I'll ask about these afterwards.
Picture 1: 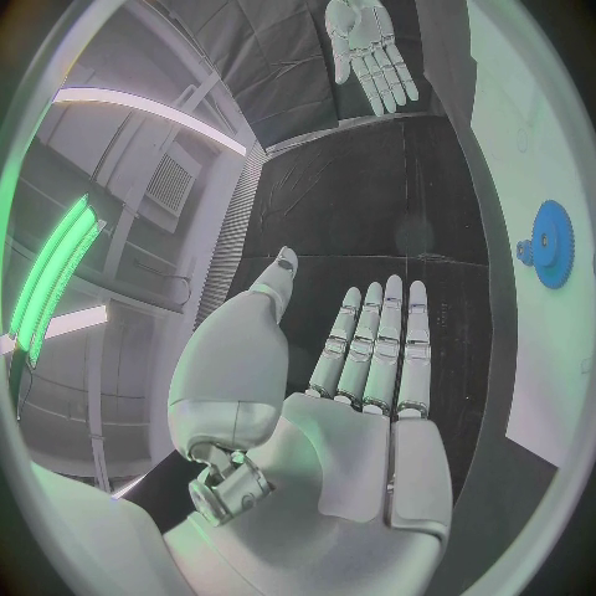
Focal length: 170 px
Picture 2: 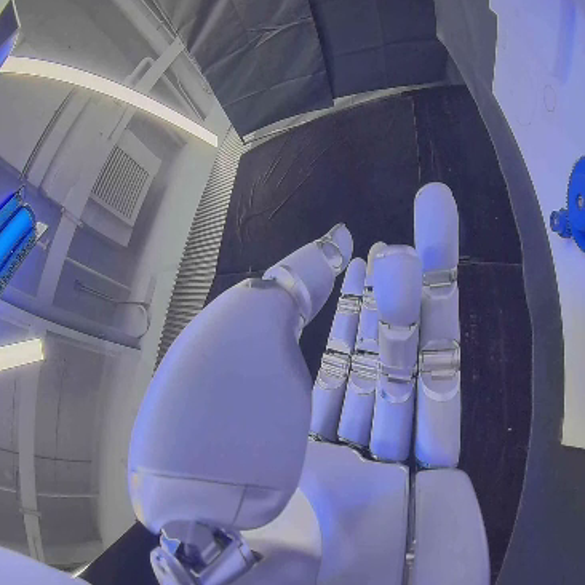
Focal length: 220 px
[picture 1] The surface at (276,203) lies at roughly 1.060 m from the camera.
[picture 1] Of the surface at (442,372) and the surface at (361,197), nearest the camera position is the surface at (442,372).
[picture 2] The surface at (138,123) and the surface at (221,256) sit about 1.751 m from each other.
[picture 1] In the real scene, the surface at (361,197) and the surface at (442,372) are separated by 0.707 m, point to point.
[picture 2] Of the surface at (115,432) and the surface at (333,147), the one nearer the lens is the surface at (333,147).
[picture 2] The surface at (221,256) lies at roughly 1.171 m from the camera.
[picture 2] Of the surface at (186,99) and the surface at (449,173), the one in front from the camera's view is the surface at (449,173).
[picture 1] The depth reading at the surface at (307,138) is 1.078 m.
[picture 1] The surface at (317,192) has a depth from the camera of 0.890 m.
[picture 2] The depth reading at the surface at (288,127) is 1.234 m.
